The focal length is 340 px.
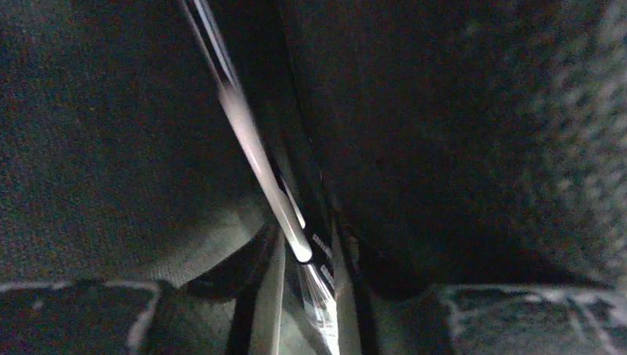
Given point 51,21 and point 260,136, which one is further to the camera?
point 260,136

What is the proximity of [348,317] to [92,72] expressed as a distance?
0.10m

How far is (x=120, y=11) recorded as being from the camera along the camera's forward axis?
0.10 metres

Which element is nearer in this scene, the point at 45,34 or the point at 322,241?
the point at 45,34

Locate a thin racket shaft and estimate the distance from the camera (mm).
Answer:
(249, 143), 132 mm

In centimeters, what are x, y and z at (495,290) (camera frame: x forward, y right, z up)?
(3.4, 1.8, -1.1)

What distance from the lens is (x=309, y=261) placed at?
0.522ft

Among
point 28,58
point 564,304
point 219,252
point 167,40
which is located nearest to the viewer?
point 564,304

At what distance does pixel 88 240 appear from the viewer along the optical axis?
11.6 centimetres

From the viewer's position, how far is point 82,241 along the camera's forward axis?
0.11m

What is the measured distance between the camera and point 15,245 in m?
0.09

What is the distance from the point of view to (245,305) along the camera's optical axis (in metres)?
0.06

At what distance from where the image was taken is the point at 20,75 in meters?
0.09

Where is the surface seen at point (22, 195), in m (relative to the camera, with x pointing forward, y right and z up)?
(0.095, -0.083, -0.005)

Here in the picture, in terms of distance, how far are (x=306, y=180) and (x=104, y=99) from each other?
0.263 feet

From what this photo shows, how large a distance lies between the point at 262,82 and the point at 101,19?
0.176ft

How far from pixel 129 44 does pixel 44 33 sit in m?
0.02

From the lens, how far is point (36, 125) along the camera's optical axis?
91 mm
